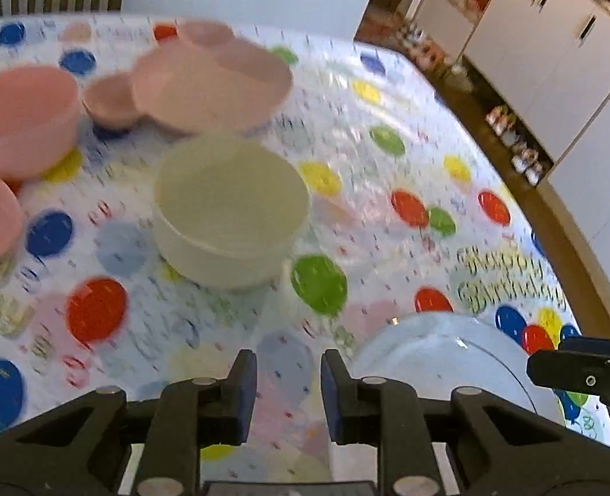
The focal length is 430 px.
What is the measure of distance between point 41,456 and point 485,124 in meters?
2.613

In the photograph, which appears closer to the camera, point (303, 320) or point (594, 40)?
point (303, 320)

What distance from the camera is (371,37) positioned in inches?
100.35

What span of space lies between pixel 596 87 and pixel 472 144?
5.554 feet

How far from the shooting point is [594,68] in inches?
63.55

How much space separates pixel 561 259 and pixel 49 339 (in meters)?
2.043

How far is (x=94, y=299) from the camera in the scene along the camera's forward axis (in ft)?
0.895

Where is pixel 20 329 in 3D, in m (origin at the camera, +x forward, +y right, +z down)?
(0.241, -0.188, 0.053)

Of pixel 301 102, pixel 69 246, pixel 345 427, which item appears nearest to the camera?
pixel 345 427

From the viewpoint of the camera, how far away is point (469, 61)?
244.5cm

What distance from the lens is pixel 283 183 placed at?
0.326 m

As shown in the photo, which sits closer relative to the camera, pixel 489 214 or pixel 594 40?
pixel 489 214

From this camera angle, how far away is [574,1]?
1.624 metres

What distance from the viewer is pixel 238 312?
0.992 ft

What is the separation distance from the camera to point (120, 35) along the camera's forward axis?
18.46 inches

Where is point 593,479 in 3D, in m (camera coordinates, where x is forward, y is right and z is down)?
(0.053, 0.048, 0.038)

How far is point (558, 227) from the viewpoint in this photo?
1923mm

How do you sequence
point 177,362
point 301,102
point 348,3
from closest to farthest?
point 177,362 < point 301,102 < point 348,3

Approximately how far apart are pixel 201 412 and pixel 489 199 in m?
0.473

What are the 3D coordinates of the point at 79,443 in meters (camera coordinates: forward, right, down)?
(0.066, -0.041, 0.035)

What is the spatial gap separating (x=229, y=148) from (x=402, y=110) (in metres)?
0.307

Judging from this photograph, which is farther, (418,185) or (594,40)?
(594,40)

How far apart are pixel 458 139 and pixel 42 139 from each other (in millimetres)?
489
